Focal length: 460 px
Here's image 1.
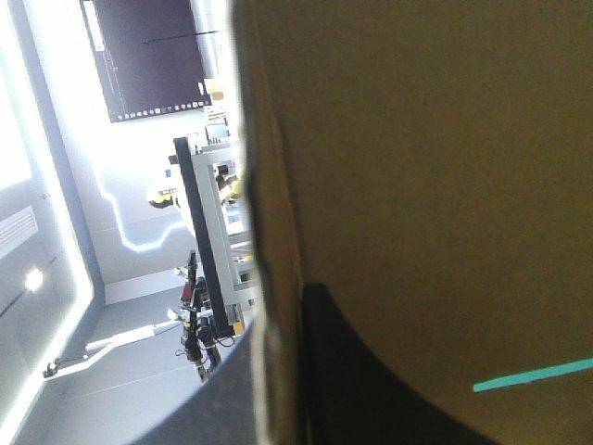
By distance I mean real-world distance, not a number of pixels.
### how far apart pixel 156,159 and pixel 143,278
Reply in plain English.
Roughly 1.62 m in a straight line.

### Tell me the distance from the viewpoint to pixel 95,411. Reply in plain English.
Estimated at 4.50 m.

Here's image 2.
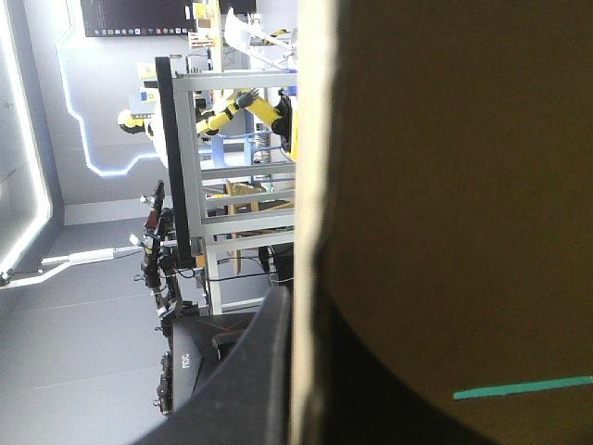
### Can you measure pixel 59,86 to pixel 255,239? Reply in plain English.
I'd say 4.52 m.

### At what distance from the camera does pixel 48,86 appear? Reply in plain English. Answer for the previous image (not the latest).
The depth is 5.50 m.

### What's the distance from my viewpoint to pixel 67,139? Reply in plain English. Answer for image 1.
It's 5.66 m away.

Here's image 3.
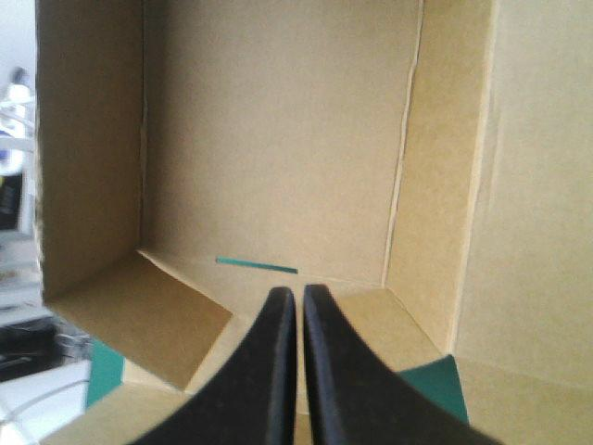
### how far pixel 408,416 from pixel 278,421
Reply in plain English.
Roughly 0.02 m in a straight line.

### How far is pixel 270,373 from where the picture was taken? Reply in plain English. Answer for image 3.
Approximately 0.08 m.

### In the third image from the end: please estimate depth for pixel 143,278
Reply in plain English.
About 6.23 m from the camera.

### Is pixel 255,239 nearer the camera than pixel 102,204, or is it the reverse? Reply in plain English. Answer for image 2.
The nearer one is pixel 255,239.

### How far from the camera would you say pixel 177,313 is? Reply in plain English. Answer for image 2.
2.47 m from the camera.

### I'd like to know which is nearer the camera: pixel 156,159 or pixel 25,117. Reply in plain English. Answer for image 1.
Pixel 25,117 is the nearer one.

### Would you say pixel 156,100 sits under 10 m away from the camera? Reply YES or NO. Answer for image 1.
YES.

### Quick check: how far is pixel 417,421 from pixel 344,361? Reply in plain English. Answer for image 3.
About 0.02 m apart.

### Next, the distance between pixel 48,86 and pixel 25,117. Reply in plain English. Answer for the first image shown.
~0.56 m

